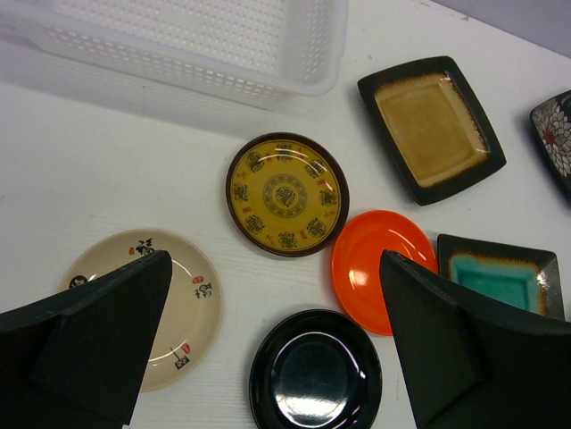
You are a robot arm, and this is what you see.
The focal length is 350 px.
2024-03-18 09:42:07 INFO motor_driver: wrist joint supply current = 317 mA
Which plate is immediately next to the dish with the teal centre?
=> The orange plate.
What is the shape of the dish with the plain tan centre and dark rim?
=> The dish is rectangular with rounded corners.
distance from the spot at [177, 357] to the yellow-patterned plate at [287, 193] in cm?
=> 21.1
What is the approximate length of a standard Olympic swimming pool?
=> 50 metres.
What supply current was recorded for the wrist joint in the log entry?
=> 317 mA.
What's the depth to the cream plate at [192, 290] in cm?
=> 35.5
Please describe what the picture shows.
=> The picture shows several plates and dishes of various colours on a white surface, with a white plastic basket at the top and two dark gripper fingers at the bottom.
